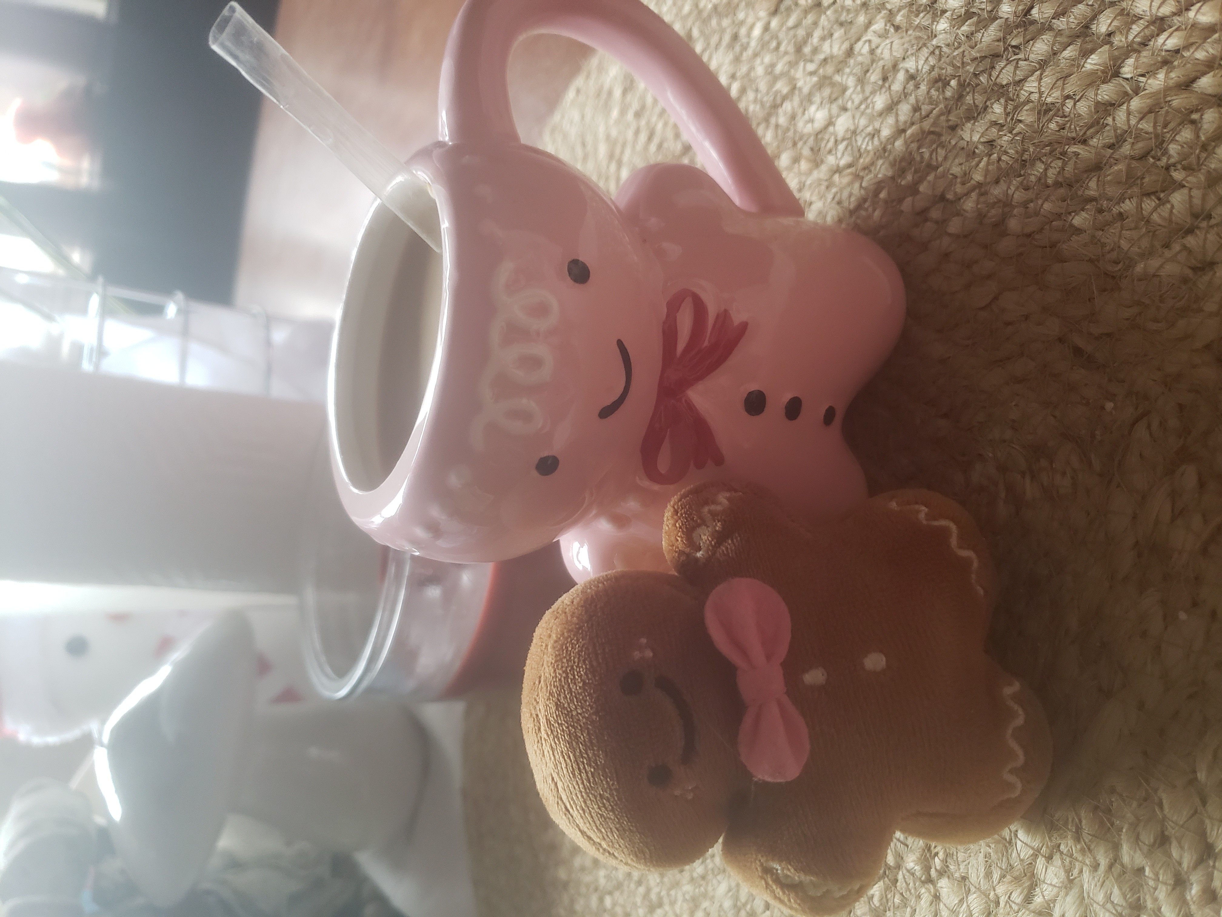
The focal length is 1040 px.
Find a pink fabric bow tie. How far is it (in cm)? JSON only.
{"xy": [760, 675], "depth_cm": 24.3}
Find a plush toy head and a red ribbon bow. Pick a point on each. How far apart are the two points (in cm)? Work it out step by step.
Plush toy head: pixel (639, 710), depth ≈ 23.6 cm
Red ribbon bow: pixel (677, 385), depth ≈ 28.9 cm
Difference across the image ≈ 7.8 cm
Depth difference = 28.9 − 23.6 = 5.3 cm
Straight-line distance = √(difference across the image² + depth difference²) = √(7.8² + 5.3²) = 9.4 cm
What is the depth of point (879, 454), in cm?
35.5
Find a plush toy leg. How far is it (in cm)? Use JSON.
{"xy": [993, 781], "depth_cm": 27.0}
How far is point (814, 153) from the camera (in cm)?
39.6
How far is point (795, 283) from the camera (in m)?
0.306
